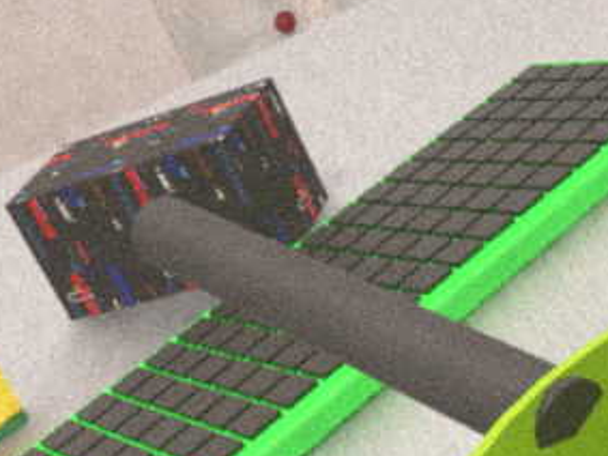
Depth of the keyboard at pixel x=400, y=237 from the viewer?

23.9 inches.

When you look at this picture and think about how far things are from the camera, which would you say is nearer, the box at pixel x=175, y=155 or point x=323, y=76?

The box at pixel x=175, y=155.

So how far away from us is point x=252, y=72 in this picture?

40.4 inches.

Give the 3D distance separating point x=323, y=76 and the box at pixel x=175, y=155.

11.3 inches.

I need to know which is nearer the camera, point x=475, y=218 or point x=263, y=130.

Point x=475, y=218.

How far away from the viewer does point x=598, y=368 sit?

12.1 inches.

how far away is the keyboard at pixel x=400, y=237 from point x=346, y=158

6.9 inches.

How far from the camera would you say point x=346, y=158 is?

30.6 inches.

